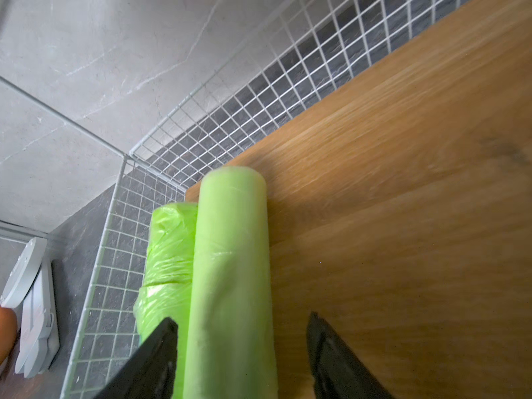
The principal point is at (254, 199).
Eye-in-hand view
1. What are the components, in centimeters, of the vector that starts at the fingertips and ends at the light green soft plastic roll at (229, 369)? Use camera axes x right, y down, z forward.
(-0.8, 1.9, 0.3)
